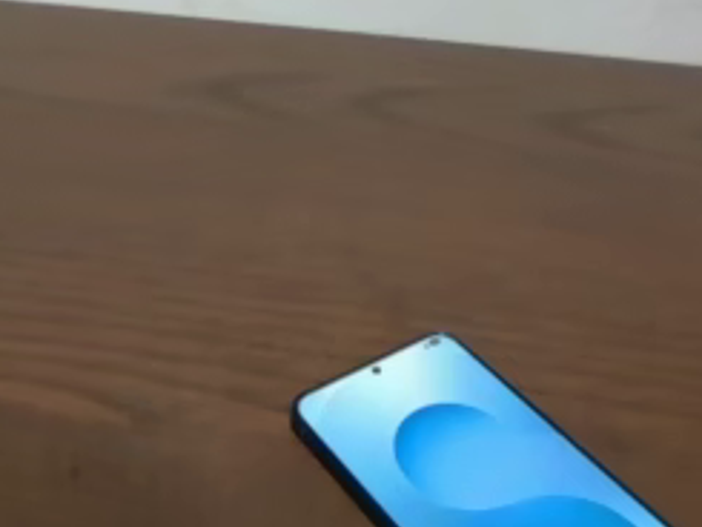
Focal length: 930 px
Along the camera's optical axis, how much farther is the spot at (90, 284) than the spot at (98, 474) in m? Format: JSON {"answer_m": 0.072}
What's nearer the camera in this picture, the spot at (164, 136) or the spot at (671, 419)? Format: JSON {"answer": "spot at (671, 419)"}
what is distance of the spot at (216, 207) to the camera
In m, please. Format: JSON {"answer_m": 0.425}
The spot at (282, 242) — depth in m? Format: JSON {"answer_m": 0.408}
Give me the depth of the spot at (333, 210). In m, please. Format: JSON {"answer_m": 0.435}
